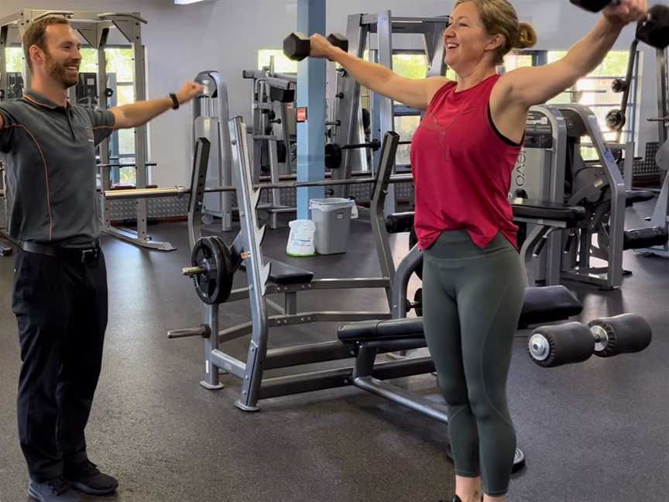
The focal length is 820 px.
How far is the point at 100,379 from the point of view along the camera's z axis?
3496 millimetres

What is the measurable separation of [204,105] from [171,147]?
32.2 inches

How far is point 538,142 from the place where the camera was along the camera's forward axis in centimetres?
505

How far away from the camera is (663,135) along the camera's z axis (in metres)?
8.02

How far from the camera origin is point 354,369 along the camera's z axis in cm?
333

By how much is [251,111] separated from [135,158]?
2.37 metres

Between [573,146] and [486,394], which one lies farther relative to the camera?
[573,146]

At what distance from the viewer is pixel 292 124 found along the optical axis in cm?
870

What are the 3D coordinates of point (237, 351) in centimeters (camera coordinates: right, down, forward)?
(-47, 49, 397)

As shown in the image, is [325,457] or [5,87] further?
[5,87]

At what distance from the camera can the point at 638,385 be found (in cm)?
349

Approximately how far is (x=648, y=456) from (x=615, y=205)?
270cm

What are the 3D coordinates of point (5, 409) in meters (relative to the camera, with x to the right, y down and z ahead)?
(-1.27, 0.61, 3.14)

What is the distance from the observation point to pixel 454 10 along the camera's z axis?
5.90 feet

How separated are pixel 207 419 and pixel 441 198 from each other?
1638mm

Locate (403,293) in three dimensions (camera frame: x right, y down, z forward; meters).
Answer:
(0.29, 0.18, 3.45)

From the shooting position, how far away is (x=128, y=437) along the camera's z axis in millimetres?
2893

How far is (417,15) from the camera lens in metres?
9.95

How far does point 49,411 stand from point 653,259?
5315 mm

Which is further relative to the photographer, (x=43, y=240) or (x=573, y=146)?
(x=573, y=146)

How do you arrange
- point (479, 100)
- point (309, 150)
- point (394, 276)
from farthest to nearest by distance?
point (309, 150), point (394, 276), point (479, 100)

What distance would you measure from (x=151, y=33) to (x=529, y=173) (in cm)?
487

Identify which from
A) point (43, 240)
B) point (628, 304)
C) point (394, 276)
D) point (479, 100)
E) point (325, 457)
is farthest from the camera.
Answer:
point (628, 304)
